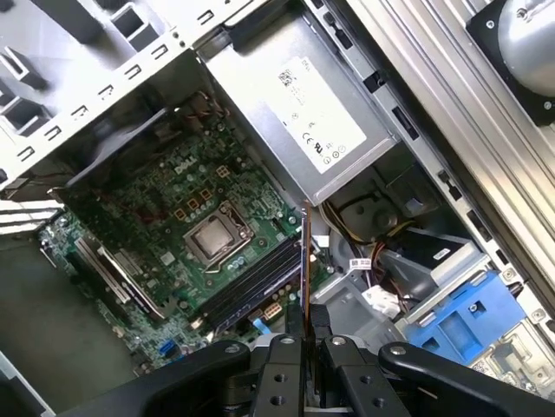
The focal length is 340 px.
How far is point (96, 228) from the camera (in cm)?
32.5
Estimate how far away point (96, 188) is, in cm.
28.5
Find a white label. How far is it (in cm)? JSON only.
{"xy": [316, 113], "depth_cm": 24.6}
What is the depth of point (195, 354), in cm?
10.5
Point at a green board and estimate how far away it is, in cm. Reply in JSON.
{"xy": [165, 209], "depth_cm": 38.5}
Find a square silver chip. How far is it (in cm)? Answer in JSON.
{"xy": [214, 236], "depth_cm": 38.4}
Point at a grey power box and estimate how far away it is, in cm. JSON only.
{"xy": [286, 51], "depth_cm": 24.3}
